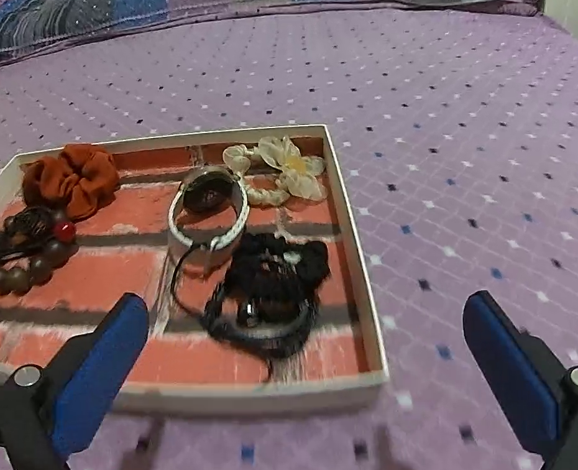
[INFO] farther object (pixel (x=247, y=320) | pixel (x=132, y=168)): pixel (x=132, y=168)
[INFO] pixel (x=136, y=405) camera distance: 16cm
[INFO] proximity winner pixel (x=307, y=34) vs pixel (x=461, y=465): pixel (x=461, y=465)
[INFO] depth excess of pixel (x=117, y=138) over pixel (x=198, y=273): 15cm
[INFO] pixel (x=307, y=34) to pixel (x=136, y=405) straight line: 71cm
